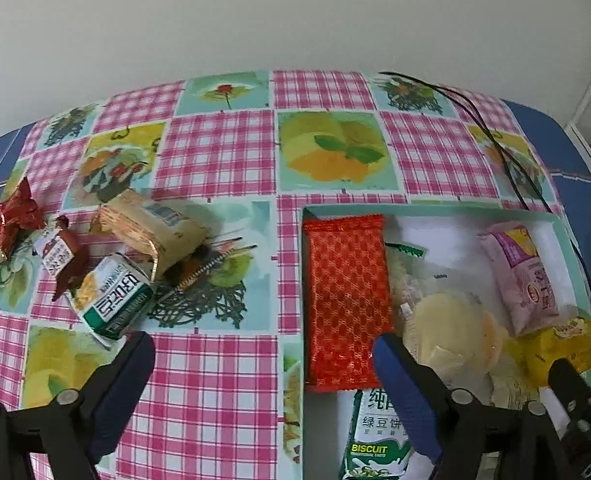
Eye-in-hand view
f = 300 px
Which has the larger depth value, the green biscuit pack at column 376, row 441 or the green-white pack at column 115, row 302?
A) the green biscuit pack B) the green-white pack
B) the green-white pack
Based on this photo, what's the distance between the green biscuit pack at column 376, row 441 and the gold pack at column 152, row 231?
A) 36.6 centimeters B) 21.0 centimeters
B) 21.0 centimeters
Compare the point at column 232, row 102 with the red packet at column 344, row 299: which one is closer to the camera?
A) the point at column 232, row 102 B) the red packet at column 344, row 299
B) the red packet at column 344, row 299
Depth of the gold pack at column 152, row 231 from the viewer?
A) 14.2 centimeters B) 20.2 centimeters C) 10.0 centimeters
B) 20.2 centimeters
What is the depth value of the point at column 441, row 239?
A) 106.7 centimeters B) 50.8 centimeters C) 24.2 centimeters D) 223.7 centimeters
C) 24.2 centimeters
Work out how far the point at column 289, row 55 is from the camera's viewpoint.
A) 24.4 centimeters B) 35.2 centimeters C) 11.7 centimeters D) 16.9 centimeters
B) 35.2 centimeters
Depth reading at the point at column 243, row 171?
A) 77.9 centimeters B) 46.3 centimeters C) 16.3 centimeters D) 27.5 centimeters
D) 27.5 centimeters
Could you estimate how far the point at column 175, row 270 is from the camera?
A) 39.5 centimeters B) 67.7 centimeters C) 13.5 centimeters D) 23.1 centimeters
D) 23.1 centimeters
